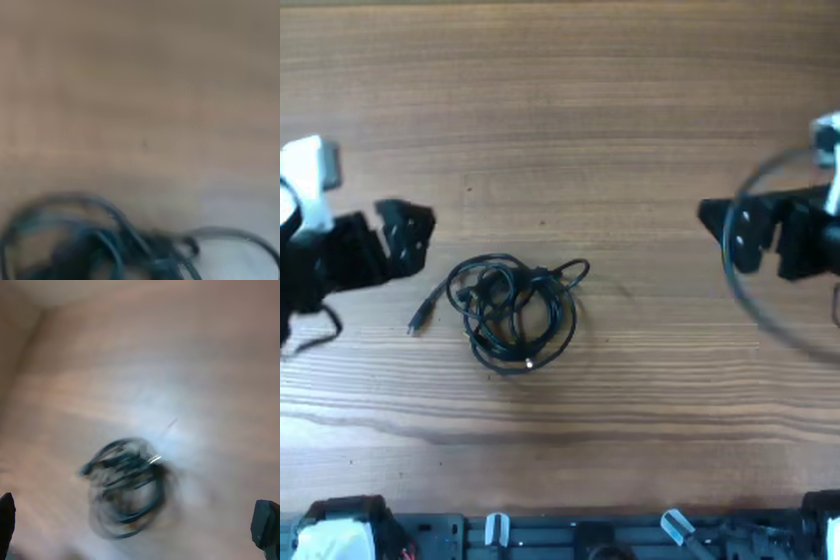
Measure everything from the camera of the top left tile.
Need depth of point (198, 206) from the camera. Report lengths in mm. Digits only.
410
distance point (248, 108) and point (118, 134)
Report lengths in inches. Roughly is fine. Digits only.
6
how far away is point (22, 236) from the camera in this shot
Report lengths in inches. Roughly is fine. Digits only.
13
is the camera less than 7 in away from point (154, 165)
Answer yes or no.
no
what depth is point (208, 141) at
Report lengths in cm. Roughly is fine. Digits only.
43
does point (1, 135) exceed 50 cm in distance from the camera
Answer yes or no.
no
